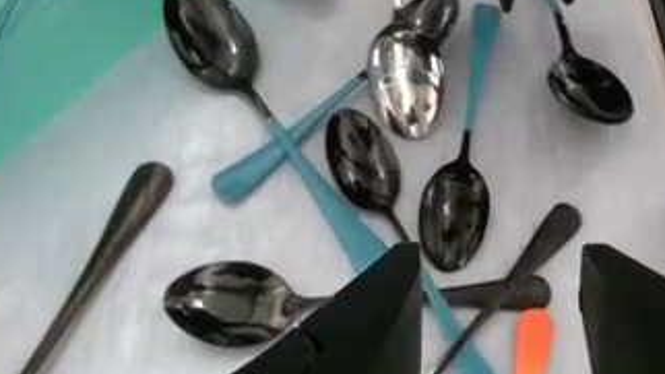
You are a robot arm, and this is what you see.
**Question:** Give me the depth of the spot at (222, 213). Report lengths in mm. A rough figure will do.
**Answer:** 334 millimetres.

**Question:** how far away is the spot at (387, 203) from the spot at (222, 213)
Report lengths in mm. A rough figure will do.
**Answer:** 79 millimetres.

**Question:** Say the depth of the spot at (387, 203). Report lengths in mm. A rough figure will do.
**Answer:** 324 millimetres.

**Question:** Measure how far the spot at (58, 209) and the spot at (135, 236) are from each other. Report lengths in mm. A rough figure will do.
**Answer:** 40 millimetres.

